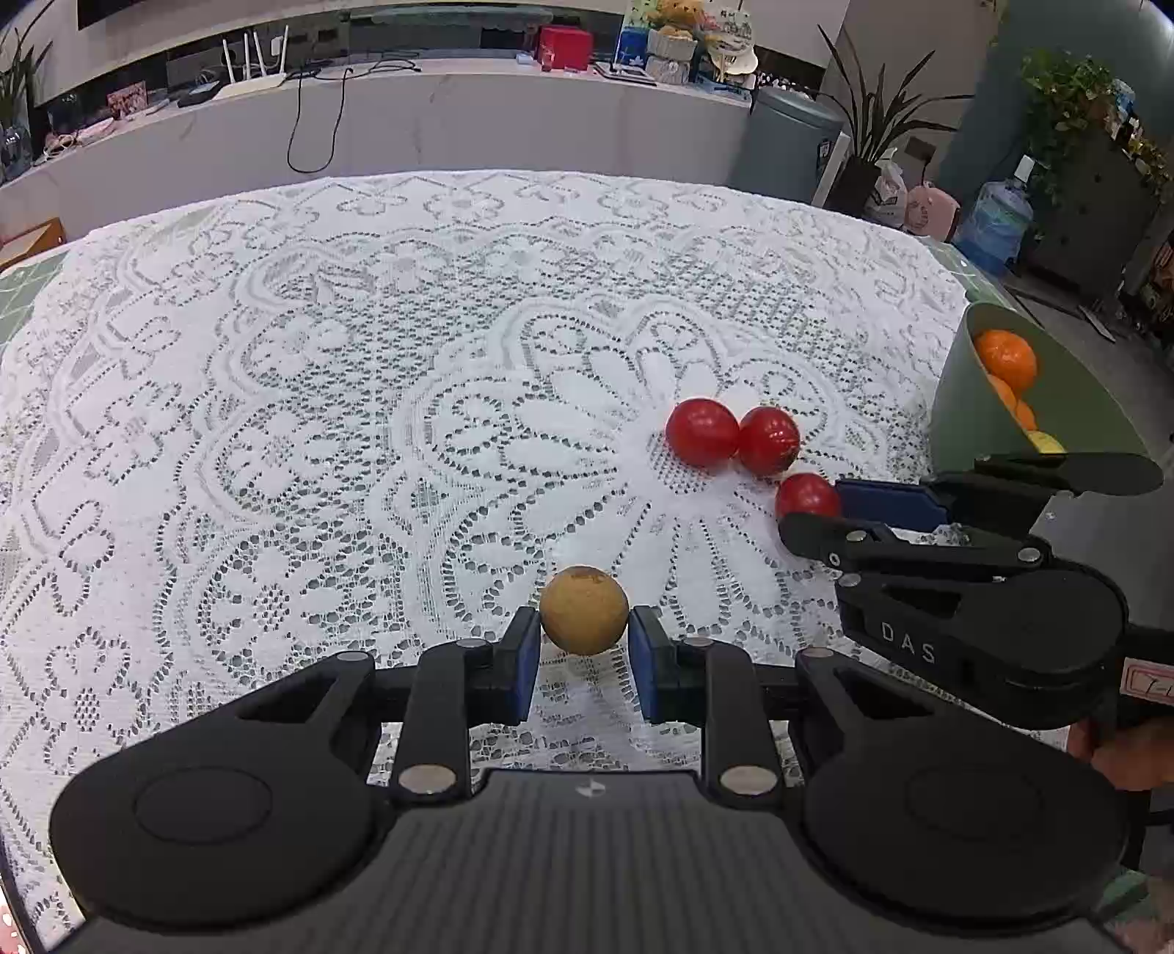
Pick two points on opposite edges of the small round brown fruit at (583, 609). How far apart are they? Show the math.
Real size ≈ 2.6 cm
Edge pixels: (574, 655), (592, 566)
Apparent size = √((592 - 574)² + (655 - 566)²) = 91 px
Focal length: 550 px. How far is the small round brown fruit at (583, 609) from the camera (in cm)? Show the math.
Depth = focal length × real size / apparent size = 550 × 2.6 / 91 = 15.7 cm
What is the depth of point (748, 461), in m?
0.24
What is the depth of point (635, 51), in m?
1.25
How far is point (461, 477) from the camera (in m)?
0.22
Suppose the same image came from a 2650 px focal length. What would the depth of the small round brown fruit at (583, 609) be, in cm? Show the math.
Depth = focal length × real size / apparent size = 2650 × 2.6 / 91 = 75.7 cm
